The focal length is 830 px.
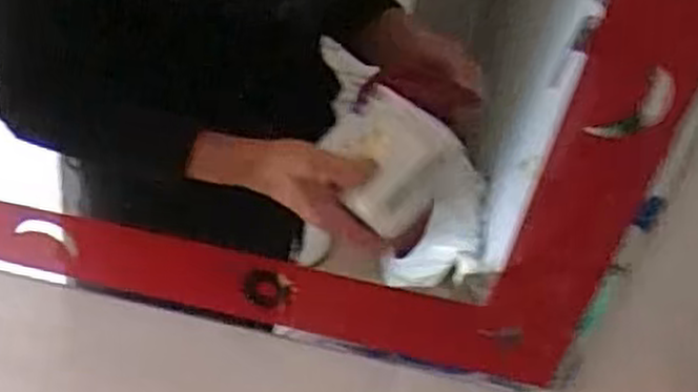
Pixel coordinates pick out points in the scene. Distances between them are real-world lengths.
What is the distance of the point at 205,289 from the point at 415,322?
0.123 m

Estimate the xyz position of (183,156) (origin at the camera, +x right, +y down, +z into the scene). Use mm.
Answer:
(-142, -34, 697)

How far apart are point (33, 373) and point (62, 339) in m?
0.053

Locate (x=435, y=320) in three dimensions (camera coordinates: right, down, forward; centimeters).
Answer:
(4.8, 7.1, 47.9)

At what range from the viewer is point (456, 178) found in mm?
655

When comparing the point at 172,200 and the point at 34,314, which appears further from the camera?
the point at 172,200

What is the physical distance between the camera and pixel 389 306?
1.571 feet

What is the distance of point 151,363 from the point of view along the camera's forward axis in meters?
0.547

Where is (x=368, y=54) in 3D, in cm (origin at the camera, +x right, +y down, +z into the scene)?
(1.7, -14.8, 89.6)

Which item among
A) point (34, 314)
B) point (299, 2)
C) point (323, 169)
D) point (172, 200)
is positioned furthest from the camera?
point (299, 2)

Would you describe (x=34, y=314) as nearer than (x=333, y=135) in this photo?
Yes

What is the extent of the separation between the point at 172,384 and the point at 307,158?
0.206 m

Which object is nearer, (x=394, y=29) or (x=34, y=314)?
(x=34, y=314)

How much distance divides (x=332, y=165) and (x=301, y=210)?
0.052 metres

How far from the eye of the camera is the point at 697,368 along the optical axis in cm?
49.1

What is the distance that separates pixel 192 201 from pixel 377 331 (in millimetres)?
281

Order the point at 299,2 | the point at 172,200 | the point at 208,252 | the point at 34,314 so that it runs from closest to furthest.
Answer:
1. the point at 208,252
2. the point at 34,314
3. the point at 172,200
4. the point at 299,2

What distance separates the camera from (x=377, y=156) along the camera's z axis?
664 mm

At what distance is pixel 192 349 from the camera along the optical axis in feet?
1.739

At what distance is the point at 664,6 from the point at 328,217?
0.334 m

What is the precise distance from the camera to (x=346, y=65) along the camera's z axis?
0.902 metres

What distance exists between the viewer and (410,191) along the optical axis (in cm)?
66.1

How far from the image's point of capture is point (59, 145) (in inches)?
28.47
